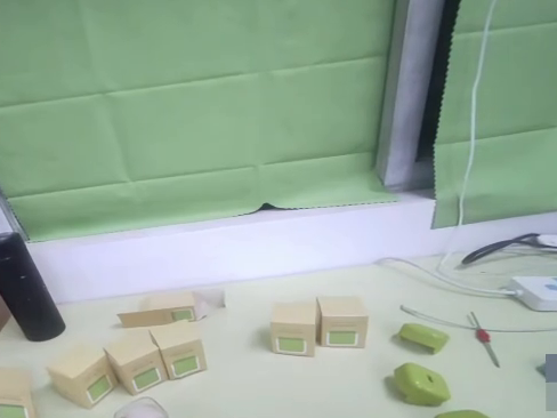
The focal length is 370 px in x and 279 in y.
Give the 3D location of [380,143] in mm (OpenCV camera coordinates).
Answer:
(164, -143, 766)

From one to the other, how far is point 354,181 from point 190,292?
1.390 feet

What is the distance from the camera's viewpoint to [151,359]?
0.37m

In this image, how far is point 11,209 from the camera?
1.885ft

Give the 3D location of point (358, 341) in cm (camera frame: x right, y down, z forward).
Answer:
(9.7, 22.0, 47.1)

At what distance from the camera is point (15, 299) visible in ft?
1.37

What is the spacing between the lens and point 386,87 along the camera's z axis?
0.74 metres

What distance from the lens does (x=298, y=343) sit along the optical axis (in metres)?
0.45

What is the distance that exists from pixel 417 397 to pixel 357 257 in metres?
0.37

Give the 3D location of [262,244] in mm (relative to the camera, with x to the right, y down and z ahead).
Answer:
(-30, 87, 670)

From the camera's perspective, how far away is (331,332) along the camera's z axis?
1.529 feet

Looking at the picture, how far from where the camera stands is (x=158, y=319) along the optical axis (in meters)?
0.48

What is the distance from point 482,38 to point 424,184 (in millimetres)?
293

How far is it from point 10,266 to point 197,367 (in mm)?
306

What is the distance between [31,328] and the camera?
43.9cm

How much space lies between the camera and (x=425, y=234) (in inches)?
30.63

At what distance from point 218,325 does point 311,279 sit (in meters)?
0.21

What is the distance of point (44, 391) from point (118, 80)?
592 mm
